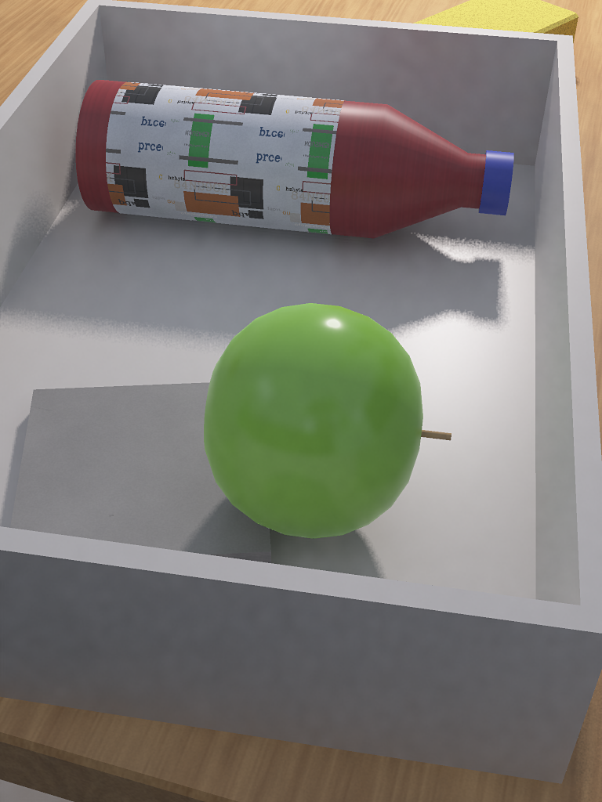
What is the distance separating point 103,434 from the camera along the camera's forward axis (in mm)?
414

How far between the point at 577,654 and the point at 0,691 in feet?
0.592

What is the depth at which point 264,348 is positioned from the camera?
339 millimetres

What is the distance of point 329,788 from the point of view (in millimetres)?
318

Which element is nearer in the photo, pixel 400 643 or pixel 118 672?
pixel 400 643

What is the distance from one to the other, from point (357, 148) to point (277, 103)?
46 mm

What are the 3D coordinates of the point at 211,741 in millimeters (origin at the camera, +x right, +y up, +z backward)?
(-28, -106, -329)

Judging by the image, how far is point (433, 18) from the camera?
2.187 ft

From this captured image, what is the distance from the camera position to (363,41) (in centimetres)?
56.2

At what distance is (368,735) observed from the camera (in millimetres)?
320

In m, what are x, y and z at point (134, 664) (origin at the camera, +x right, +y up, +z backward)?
(-0.049, -0.078, -0.315)

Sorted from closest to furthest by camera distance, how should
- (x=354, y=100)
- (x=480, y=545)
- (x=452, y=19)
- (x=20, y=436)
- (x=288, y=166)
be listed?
1. (x=480, y=545)
2. (x=20, y=436)
3. (x=288, y=166)
4. (x=354, y=100)
5. (x=452, y=19)

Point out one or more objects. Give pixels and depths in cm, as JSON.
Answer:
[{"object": "bottle", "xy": [274, 161], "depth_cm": 49.5}]

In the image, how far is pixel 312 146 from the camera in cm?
49.2

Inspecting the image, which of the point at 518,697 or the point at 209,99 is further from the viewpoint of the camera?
the point at 209,99

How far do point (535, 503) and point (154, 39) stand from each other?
0.342 metres

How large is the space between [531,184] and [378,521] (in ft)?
0.866

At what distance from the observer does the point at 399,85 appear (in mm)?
575
